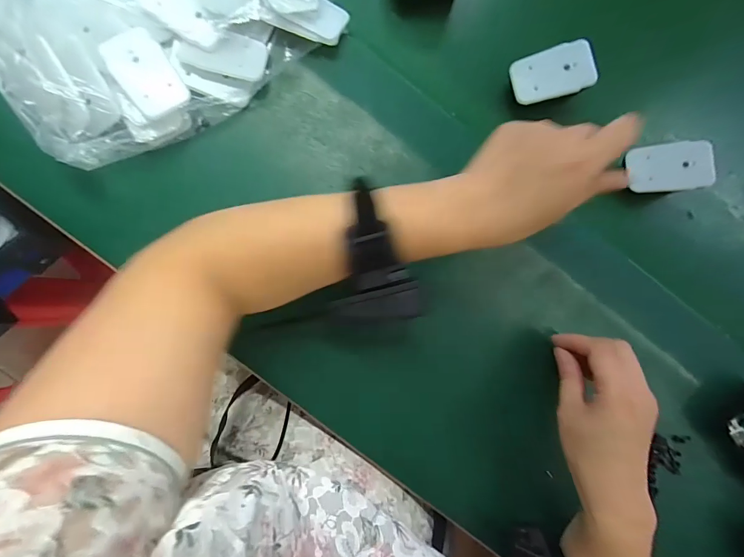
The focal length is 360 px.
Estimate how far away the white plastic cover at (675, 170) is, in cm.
33.3
